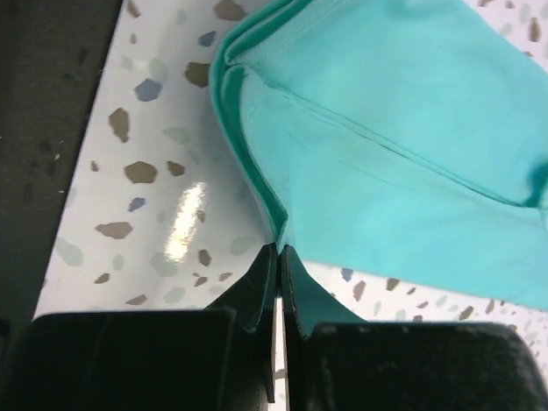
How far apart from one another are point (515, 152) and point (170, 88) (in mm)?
309

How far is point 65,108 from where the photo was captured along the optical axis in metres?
0.191

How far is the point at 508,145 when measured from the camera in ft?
1.019

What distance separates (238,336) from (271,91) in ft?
0.655

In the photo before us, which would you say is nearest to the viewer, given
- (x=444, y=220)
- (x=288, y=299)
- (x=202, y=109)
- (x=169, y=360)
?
(x=169, y=360)

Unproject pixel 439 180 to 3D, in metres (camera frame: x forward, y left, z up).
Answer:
(0.293, -0.143, 0.022)

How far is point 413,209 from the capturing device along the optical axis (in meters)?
0.296

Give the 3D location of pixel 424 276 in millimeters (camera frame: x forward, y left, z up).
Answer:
(332, -148, -70)

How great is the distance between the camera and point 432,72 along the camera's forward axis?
0.858 feet

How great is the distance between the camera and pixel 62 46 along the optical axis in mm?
182

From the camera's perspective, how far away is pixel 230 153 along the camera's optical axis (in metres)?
0.232

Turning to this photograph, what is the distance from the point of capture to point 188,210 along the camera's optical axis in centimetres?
23.4

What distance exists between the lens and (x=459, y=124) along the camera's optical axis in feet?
0.938

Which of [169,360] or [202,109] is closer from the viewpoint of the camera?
[169,360]

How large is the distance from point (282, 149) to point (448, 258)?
209 millimetres

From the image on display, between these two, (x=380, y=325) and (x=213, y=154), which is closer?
(x=380, y=325)

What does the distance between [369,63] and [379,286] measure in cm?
19.5

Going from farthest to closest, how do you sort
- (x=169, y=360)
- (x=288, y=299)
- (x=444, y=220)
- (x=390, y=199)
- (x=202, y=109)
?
(x=444, y=220)
(x=390, y=199)
(x=202, y=109)
(x=288, y=299)
(x=169, y=360)

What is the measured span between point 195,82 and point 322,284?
18.7 centimetres

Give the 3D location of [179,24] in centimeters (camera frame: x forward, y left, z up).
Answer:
(19.9, 5.4, 10.4)

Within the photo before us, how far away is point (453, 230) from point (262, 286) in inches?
11.15

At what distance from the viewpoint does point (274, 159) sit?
0.239 meters

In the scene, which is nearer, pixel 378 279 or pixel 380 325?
pixel 380 325
